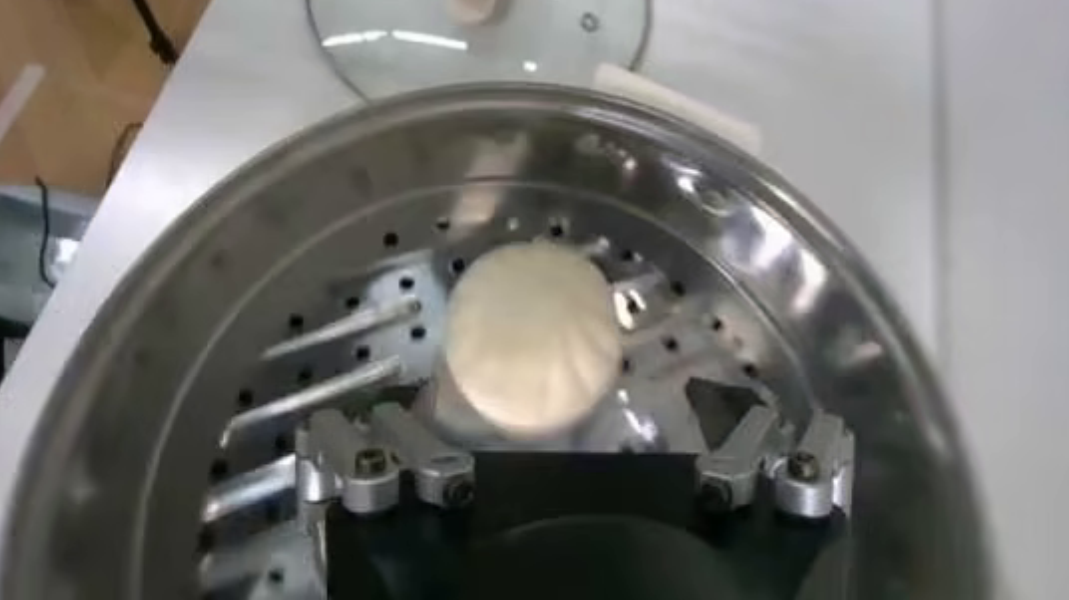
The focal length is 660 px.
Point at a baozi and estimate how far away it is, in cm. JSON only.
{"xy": [527, 335], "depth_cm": 24.9}
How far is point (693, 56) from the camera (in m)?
0.550
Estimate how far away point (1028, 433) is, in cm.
39.3
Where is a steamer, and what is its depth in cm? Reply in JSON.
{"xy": [158, 335], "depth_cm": 22.8}
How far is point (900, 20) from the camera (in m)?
0.600
